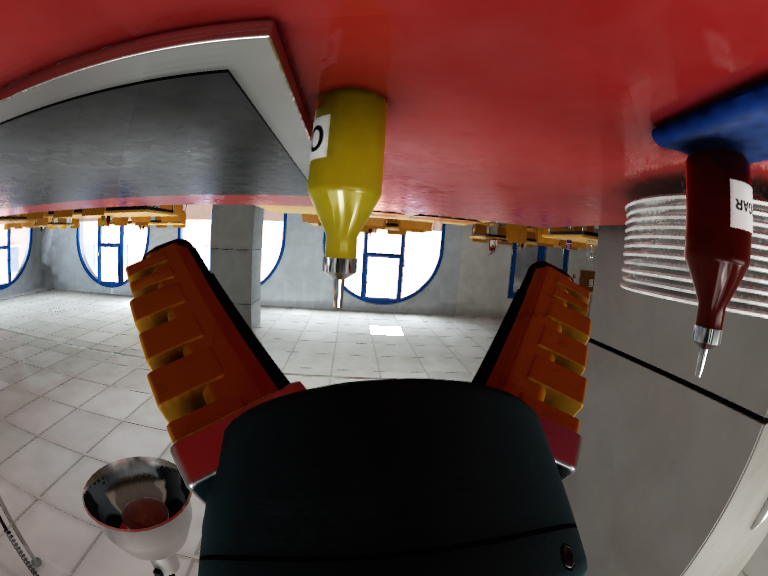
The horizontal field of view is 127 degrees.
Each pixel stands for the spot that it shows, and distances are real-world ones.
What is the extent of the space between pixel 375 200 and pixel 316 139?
2.27 inches

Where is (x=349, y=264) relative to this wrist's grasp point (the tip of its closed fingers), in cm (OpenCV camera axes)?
(-1.7, -1.5, 11.3)

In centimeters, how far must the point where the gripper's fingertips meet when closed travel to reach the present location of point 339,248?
11.5

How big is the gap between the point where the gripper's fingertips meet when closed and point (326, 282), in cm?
793.1

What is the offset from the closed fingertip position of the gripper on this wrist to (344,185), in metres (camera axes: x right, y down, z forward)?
(-0.018, -0.063, 0.091)

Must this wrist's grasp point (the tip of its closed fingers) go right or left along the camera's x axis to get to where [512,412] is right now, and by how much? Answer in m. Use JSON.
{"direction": "right", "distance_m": 0.026}

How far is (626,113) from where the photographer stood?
0.170 m

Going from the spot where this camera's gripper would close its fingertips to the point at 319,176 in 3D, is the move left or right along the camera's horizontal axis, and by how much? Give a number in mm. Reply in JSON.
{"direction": "left", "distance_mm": 35}

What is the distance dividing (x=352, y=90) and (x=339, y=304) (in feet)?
0.481

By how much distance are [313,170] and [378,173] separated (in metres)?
0.043

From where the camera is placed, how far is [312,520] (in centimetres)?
3.2

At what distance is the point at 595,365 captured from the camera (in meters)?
0.804

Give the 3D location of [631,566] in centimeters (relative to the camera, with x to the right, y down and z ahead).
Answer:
(58.2, 65.4, 47.6)

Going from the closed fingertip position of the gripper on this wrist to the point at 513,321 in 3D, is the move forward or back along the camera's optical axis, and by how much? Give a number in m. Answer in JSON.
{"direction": "back", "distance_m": 0.028}

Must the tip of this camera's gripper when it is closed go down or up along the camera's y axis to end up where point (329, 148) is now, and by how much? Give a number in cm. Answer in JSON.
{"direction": "up", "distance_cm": 8.8}

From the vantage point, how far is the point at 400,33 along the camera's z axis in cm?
13.5

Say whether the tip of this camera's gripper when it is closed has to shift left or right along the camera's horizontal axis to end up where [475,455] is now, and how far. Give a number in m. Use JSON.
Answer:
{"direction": "right", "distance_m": 0.018}

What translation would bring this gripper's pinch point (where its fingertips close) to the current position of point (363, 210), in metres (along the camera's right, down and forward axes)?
(-0.007, -0.050, 0.105)

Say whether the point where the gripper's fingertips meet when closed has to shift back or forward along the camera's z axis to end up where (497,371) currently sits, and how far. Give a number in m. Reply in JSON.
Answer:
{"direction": "back", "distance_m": 0.044}

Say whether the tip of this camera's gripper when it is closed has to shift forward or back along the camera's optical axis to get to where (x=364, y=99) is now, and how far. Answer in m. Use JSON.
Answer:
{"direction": "forward", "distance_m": 0.085}
